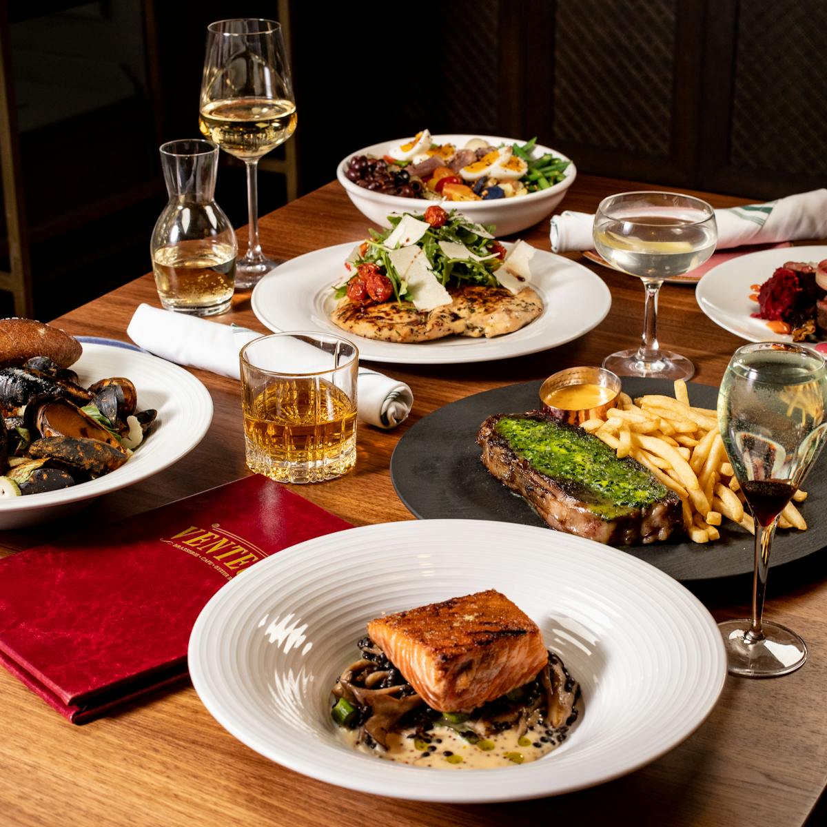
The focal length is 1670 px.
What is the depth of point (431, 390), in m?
1.24
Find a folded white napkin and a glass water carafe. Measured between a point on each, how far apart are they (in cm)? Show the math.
Folded white napkin: at (226, 349), depth: about 124.5 cm
Glass water carafe: at (193, 233), depth: about 132.8 cm
Gap in the image plane: about 10.2 cm
Depth gap = 132.8 - 124.5 = 8.3 cm
Straight-line distance = sqrt(gap in the image plane^2 + depth gap^2) = sqrt(10.2^2 + 8.3^2) = 13.2 cm
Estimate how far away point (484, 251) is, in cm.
133.9
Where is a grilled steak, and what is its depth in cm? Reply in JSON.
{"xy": [577, 480], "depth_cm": 104.4}
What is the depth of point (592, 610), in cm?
93.2
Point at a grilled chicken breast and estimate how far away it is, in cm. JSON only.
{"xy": [445, 318], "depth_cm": 128.0}
